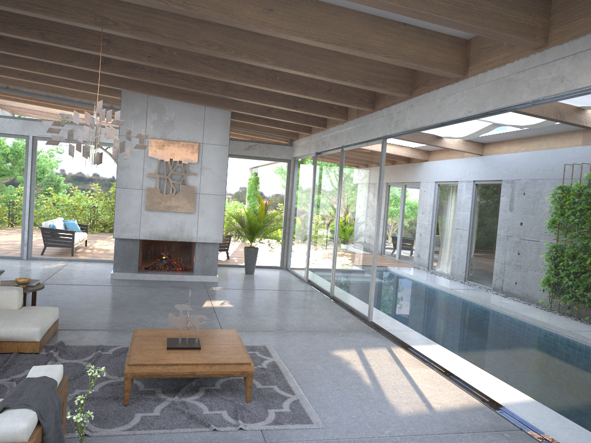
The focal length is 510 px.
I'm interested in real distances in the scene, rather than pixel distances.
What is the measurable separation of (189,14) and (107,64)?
11.8ft

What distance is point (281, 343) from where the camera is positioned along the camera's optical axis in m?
6.20

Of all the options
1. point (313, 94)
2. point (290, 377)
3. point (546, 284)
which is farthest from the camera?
point (546, 284)

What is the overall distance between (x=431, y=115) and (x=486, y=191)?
676 centimetres

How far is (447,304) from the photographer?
980 centimetres

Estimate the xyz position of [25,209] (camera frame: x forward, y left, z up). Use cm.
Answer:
(1108, 584, 27)

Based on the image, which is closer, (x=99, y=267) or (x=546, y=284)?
(x=546, y=284)

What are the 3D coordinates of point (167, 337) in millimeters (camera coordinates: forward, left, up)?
(4885, 1220, -1110)

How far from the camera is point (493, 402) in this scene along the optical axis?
477cm

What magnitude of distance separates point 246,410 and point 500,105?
3496 mm

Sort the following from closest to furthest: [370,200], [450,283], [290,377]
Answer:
[290,377] < [370,200] < [450,283]

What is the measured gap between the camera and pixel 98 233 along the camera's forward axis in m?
11.5

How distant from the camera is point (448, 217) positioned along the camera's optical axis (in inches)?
533

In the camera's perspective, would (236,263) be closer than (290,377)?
No

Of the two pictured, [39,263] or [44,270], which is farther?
[39,263]

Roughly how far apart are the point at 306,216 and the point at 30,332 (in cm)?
673

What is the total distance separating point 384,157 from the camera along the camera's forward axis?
24.7 ft

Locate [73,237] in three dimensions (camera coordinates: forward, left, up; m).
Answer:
(11.40, 4.94, -0.37)

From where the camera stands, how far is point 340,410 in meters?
4.35

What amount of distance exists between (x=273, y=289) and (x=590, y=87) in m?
6.92

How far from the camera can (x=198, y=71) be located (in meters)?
6.88

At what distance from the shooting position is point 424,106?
6.09 metres

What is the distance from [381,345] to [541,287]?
5.14 m
